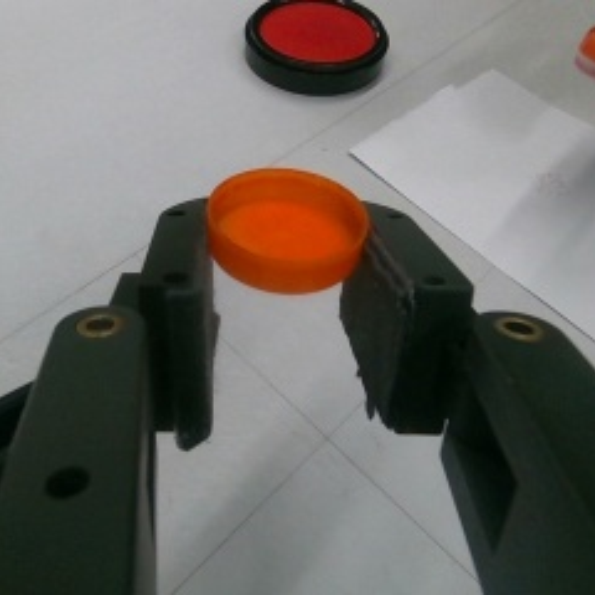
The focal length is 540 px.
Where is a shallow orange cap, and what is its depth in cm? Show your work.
Position in the image: (266, 197)
Opposite edges: (209, 230), (368, 230)
Span in pixels = 368 - 209 = 159 px
True span ≈ 3.1 cm
Distance from the camera = focal length · true span / span in pixels = 540 · 3.1 / 159 = 10.5 cm
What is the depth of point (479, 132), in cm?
23.9
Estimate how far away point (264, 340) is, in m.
0.17
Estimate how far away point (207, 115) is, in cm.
23.9
